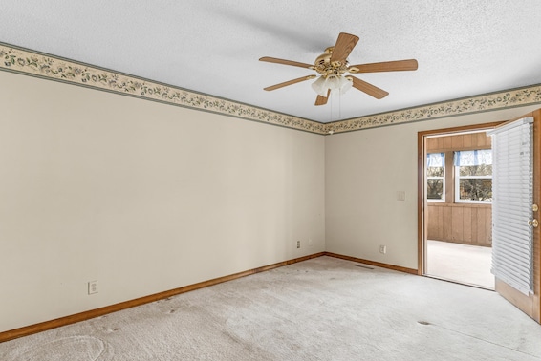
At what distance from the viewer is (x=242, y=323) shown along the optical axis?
2.80 meters

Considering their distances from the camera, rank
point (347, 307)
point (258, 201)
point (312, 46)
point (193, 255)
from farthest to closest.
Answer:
point (258, 201), point (193, 255), point (347, 307), point (312, 46)

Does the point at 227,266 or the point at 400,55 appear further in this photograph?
the point at 227,266

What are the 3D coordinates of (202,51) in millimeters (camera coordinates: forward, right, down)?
(2624, -592, -1126)

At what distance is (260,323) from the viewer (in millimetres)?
2794

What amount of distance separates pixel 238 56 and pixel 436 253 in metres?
5.19

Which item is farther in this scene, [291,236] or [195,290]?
[291,236]

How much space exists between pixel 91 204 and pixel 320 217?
370cm

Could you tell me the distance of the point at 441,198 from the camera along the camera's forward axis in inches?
277

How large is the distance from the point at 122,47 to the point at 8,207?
5.41ft

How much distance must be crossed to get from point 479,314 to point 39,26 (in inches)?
181

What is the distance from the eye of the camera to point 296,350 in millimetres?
2347

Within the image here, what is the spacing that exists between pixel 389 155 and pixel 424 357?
3.06 metres

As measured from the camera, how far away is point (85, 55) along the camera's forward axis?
8.99ft

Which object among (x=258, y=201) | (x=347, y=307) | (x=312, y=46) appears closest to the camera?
(x=312, y=46)

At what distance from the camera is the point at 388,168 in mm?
4679

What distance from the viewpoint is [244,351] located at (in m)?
2.32

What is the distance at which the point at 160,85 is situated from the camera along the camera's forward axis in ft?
11.3

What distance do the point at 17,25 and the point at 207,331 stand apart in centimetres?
283

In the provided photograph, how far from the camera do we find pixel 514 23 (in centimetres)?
210

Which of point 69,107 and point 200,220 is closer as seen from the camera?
point 69,107

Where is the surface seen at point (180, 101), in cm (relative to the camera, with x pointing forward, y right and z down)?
(363, -108, -95)

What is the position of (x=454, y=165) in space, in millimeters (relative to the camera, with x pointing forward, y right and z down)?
(6788, 4197, -337)
